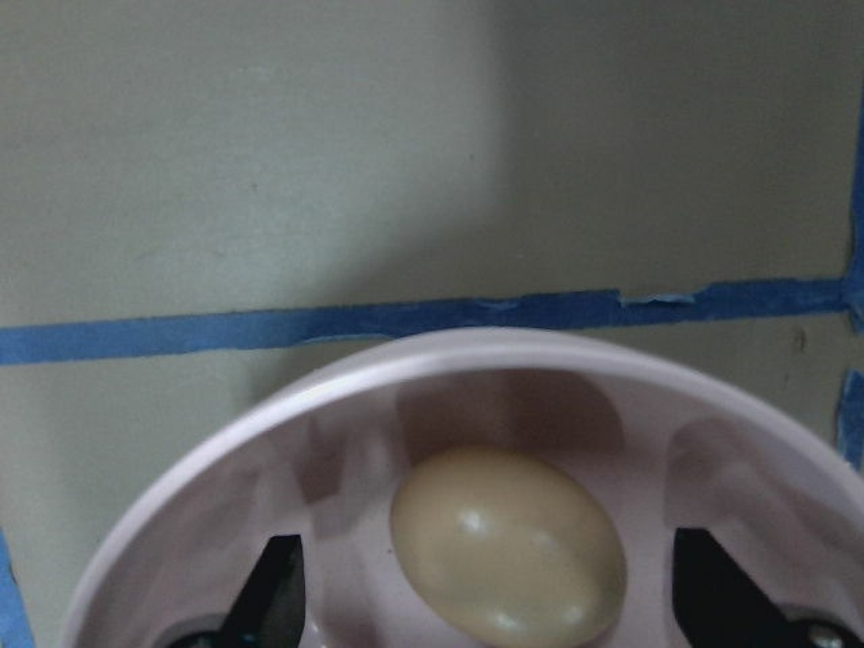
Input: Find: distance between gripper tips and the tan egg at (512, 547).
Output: Roughly 2.7 centimetres.
